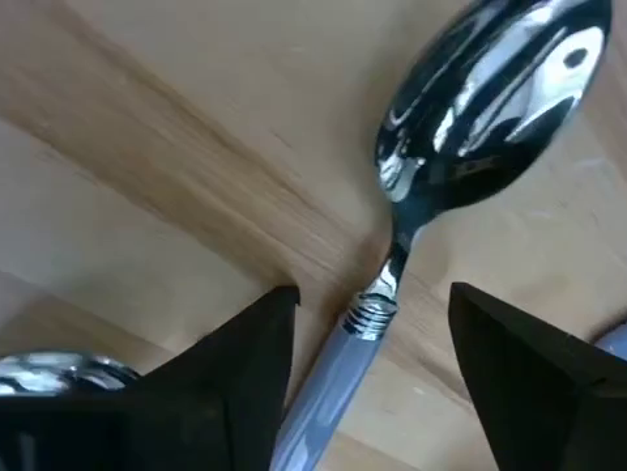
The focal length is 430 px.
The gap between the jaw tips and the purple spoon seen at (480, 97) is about 5.6 cm.
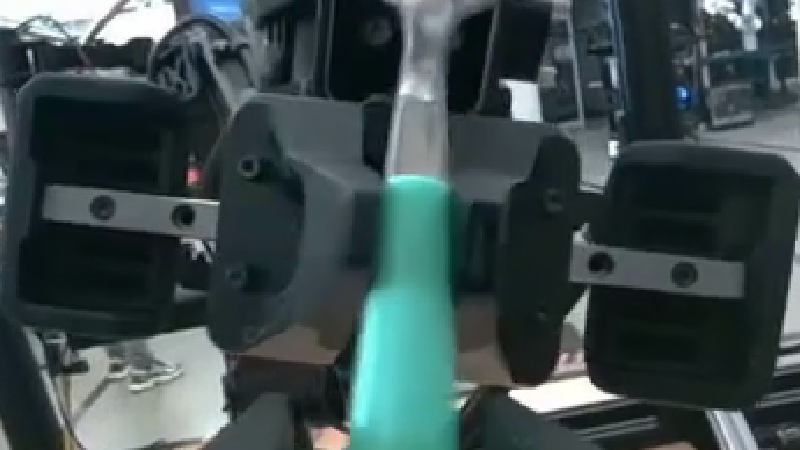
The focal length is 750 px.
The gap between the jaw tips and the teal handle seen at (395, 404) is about 1.5 cm.
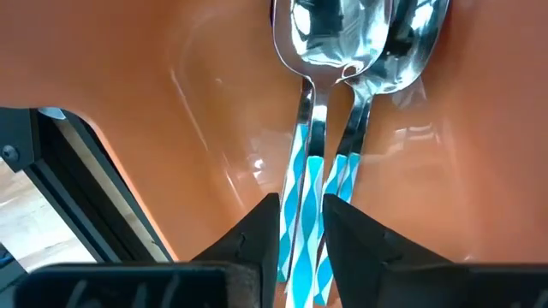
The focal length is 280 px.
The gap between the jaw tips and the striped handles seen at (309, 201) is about 0.3 cm.
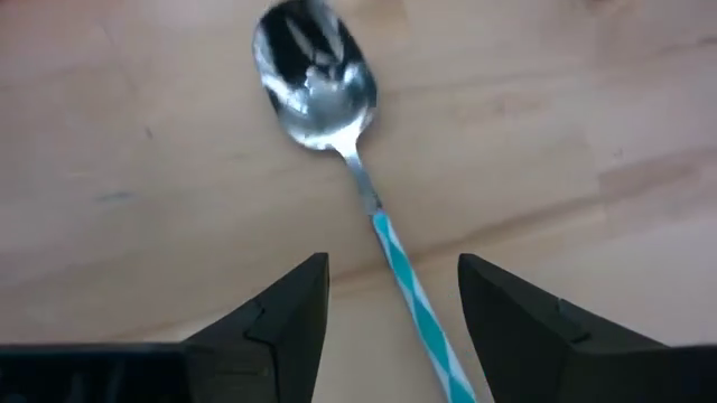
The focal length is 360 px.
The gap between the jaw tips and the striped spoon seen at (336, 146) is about 4.7 cm.
